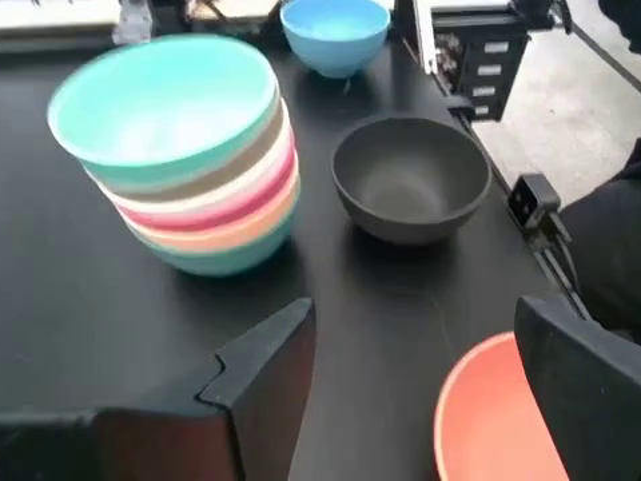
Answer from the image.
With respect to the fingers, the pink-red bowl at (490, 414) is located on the right.
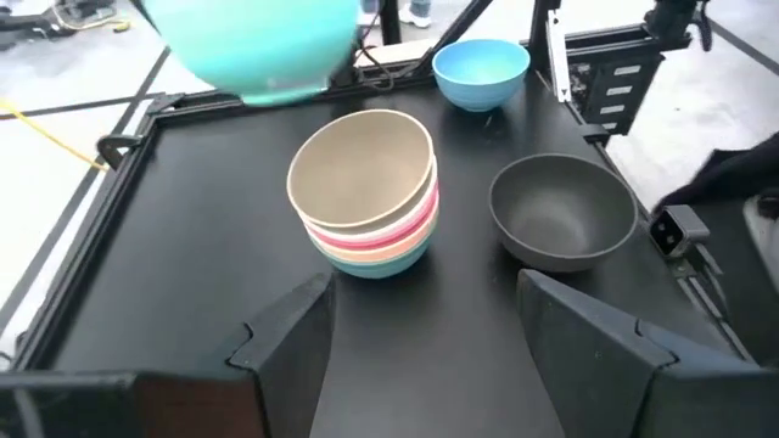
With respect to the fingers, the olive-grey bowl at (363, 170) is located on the left.
